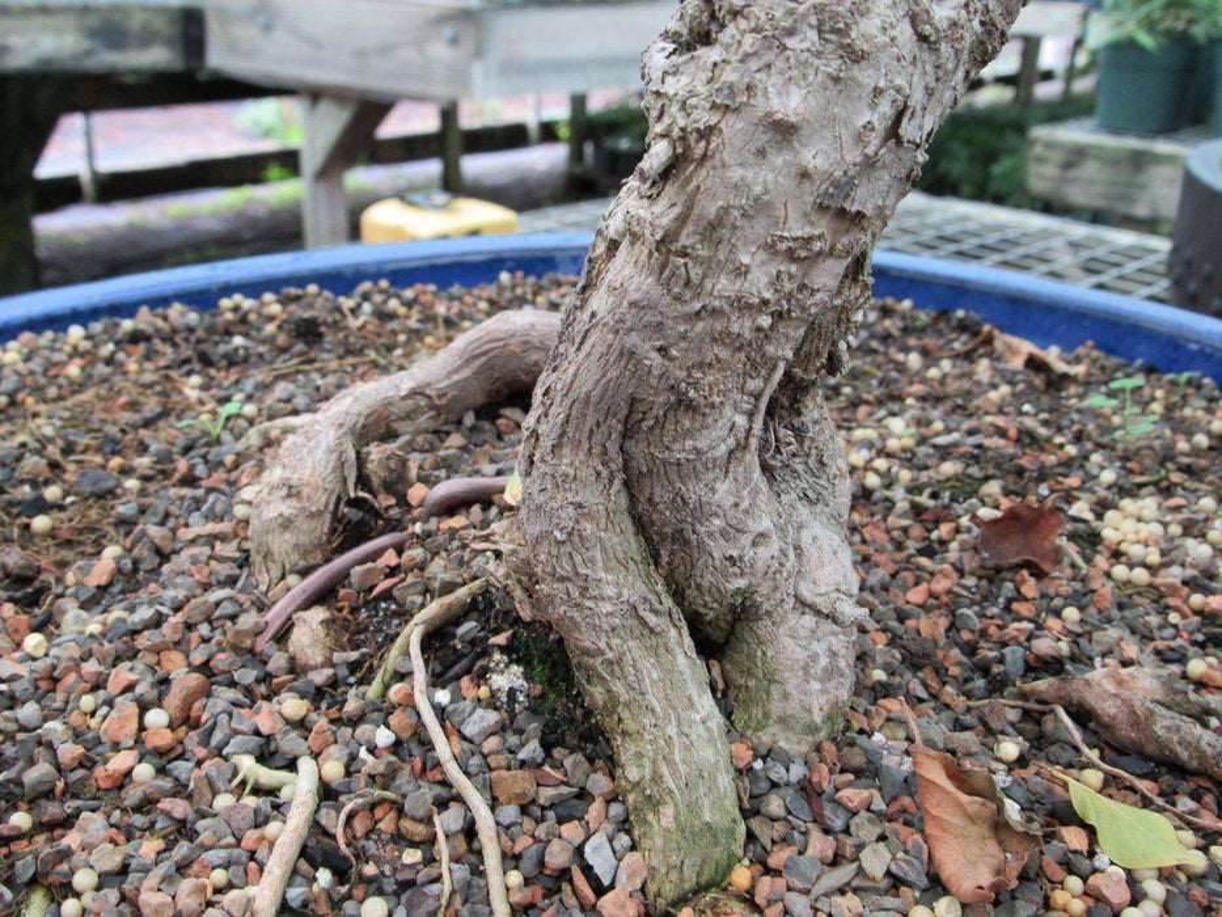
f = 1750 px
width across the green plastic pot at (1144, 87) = 15.3 centimetres
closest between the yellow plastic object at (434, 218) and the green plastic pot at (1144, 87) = The yellow plastic object
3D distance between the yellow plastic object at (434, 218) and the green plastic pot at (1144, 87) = 117.2 centimetres
